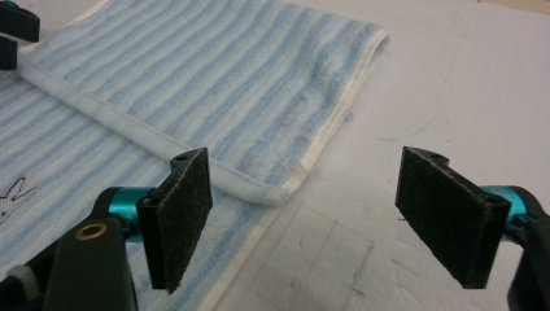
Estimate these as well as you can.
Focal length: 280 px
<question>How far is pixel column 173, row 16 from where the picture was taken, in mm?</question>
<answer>266 mm</answer>
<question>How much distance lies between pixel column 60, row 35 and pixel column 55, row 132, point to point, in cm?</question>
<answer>13.0 cm</answer>
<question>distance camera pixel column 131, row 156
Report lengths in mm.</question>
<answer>169 mm</answer>
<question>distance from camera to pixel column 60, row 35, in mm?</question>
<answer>256 mm</answer>
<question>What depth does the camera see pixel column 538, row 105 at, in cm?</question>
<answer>17.8 cm</answer>
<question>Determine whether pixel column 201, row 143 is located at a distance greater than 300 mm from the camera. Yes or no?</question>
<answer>No</answer>
